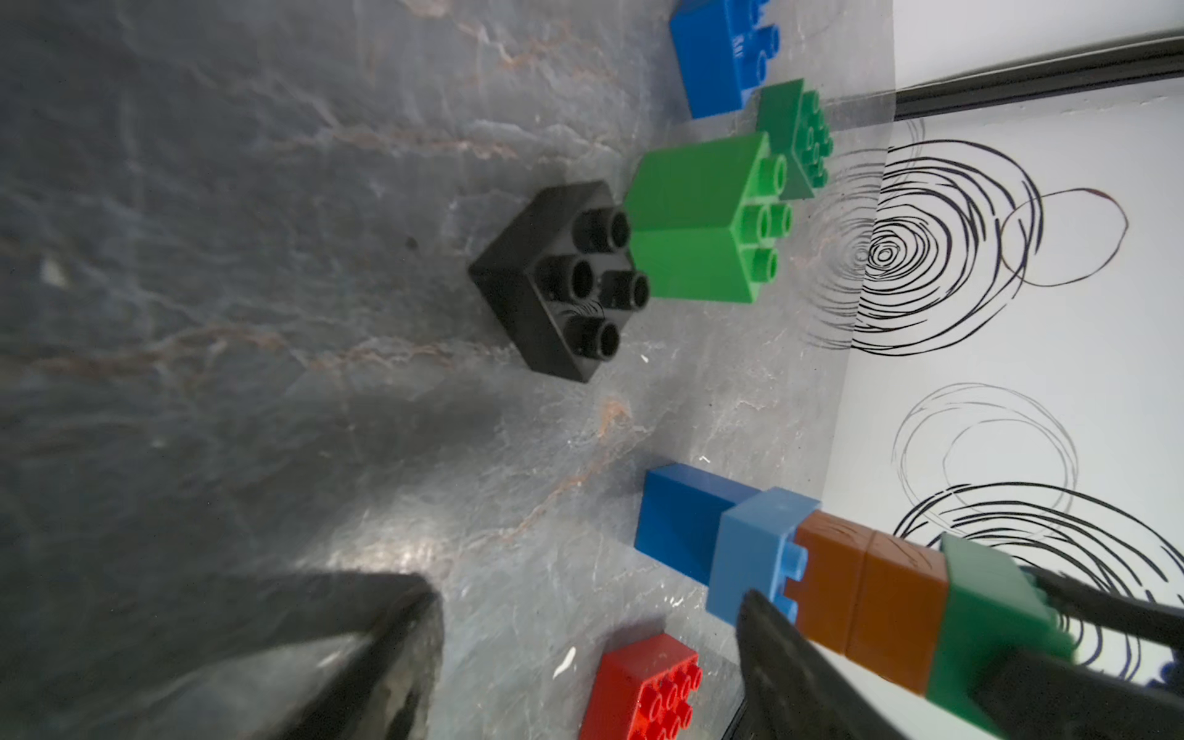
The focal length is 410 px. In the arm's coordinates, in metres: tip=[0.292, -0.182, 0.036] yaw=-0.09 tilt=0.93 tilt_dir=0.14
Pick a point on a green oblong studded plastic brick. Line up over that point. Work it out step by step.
Green oblong studded plastic brick: pixel (1001, 618)
Where the gripper would land: (502, 554)
Offset right in the picture ≈ 0.069 m
Offset up in the picture ≈ -0.010 m
Picture right, in the arm's axes = (cos(yaw), sin(yaw)) = (cos(-0.09), sin(-0.09)) = (0.996, -0.090)
Picture up, in the arm's axes = (-sin(yaw), cos(yaw)) = (0.090, 0.996)
Move = offset right · picture right + offset up · picture up = 0.069 · (0.996, -0.090) + (-0.010) · (0.090, 0.996) = (0.068, -0.016) m
Target = tip + move = (0.292, -0.182) + (0.068, -0.016) = (0.360, -0.198) m
Length of the move = √(0.068² + (-0.016)²) = 0.070 m
Lined up before the move (within 0.02 m)? 0.070 ≥ 0.02, so no
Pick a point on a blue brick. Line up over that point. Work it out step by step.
Blue brick: pixel (725, 50)
Where the gripper would land: (502, 554)
Offset right in the picture ≈ 0.091 m
Offset up in the picture ≈ 0.132 m
Picture right, in the arm's axes = (cos(yaw), sin(yaw)) = (cos(-0.09), sin(-0.09)) = (0.996, -0.090)
Picture up, in the arm's axes = (-sin(yaw), cos(yaw)) = (0.090, 0.996)
Move = offset right · picture right + offset up · picture up = 0.091 · (0.996, -0.090) + 0.132 · (0.090, 0.996) = (0.103, 0.123) m
Target = tip + move = (0.292, -0.182) + (0.103, 0.123) = (0.395, -0.059) m
Length of the move = √(0.103² + 0.123²) = 0.160 m
Lined up before the move (within 0.02 m)? 0.160 ≥ 0.02, so no
